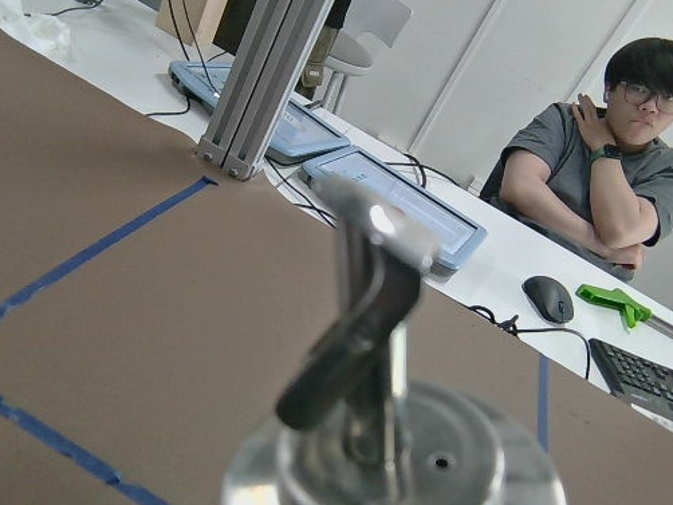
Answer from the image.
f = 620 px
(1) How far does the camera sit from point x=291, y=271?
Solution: Around 0.581 metres
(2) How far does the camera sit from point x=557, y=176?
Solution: Around 1.546 metres
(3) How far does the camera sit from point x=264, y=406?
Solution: Around 0.430 metres
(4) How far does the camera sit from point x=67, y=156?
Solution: Around 0.562 metres
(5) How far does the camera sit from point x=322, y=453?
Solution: Around 0.192 metres
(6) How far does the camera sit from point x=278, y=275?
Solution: Around 0.566 metres
